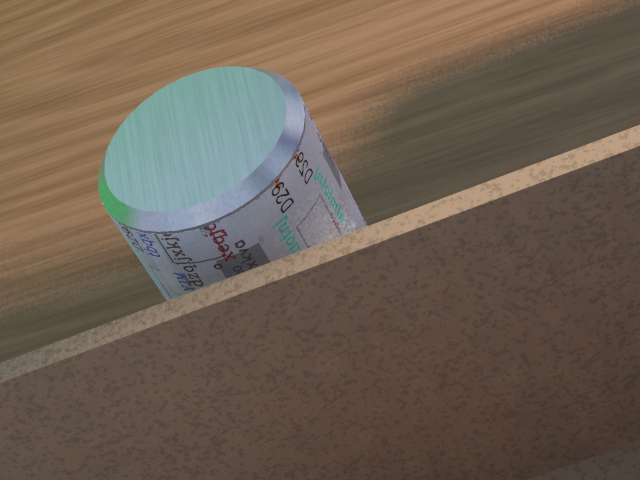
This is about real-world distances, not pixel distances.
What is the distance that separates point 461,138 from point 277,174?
0.173m

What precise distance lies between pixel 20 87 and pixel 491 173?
0.251m

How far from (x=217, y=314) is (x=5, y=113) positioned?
0.333 meters

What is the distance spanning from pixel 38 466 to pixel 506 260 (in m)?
0.146

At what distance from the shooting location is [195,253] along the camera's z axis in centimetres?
46.4

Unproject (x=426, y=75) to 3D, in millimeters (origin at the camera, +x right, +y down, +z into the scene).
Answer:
(42, -65, 648)

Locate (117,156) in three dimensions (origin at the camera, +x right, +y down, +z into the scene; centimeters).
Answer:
(-6.0, -2.5, 48.3)

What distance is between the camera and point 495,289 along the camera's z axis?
44.1 cm

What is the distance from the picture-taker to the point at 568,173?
415 millimetres

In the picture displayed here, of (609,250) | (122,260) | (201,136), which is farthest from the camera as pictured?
(122,260)

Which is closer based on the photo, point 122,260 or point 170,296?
point 170,296

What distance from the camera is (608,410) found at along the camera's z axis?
1.585 ft

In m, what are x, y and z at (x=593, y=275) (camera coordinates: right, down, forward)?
(0.074, 0.010, 0.442)

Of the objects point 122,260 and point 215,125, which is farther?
point 122,260

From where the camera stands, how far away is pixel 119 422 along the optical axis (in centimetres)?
45.7

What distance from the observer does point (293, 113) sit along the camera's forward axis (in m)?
0.469

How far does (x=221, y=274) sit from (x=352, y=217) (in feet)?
0.160

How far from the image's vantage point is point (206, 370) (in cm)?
44.7

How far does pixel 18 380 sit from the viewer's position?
0.440 meters

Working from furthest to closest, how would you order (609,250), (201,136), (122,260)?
1. (122,260)
2. (201,136)
3. (609,250)

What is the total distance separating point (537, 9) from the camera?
2.133 ft

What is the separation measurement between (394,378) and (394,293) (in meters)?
0.034
